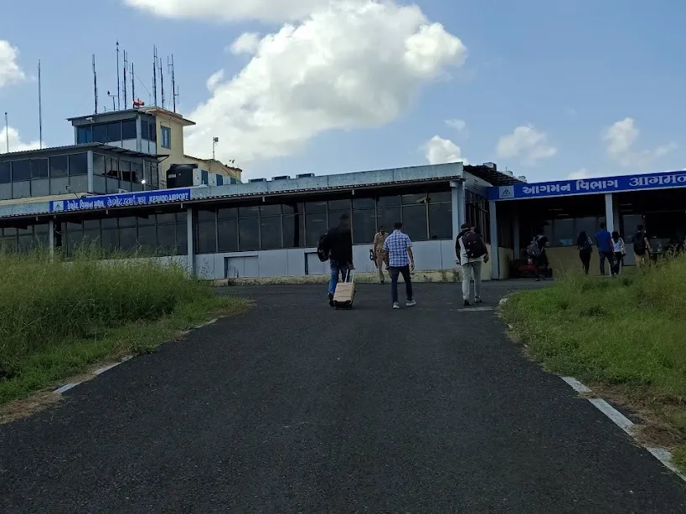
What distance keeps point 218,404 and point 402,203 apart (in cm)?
2318

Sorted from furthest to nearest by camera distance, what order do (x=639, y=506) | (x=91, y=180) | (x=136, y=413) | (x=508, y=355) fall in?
(x=91, y=180) > (x=508, y=355) > (x=136, y=413) > (x=639, y=506)

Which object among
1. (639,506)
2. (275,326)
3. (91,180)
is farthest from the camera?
(91,180)

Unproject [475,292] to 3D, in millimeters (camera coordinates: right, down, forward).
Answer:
(2524, 683, 16550)

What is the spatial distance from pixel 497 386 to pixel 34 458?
431cm

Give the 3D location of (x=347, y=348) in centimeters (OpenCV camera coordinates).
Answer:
(5, 113, 1052)

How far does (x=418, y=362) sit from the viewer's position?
950cm

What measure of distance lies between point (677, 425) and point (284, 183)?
2539cm

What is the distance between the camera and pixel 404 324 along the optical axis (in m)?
13.1

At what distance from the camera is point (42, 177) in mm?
40826

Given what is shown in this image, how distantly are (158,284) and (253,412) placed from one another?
27.4ft

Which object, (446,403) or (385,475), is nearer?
(385,475)

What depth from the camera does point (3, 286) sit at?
1090 centimetres

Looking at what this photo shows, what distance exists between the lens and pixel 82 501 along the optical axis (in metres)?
5.02

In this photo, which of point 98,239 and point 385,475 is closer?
point 385,475

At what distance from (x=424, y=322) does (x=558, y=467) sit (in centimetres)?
765

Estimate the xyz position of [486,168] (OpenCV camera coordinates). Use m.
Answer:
(5.18, -3.21, 31.40)

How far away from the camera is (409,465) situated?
5622 mm

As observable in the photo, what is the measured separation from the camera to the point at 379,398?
7.64 m

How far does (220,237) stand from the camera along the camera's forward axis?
3325 centimetres

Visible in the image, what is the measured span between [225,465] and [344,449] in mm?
865

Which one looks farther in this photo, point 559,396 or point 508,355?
point 508,355

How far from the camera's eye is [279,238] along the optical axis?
32.0 m
